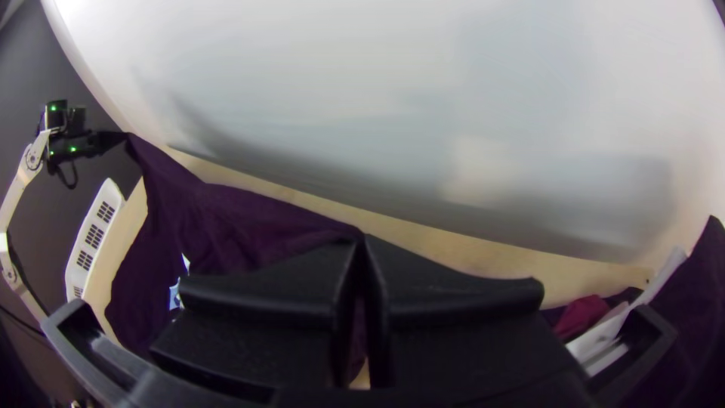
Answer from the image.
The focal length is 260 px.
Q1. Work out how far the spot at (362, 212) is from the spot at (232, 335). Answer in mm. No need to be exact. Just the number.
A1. 330

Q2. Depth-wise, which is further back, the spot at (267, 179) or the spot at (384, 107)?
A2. spot at (267, 179)

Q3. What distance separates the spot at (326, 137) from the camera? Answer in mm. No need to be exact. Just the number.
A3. 347

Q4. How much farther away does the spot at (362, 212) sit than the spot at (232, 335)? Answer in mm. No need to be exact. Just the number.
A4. 328

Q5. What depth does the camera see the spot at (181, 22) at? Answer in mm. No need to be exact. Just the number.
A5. 243

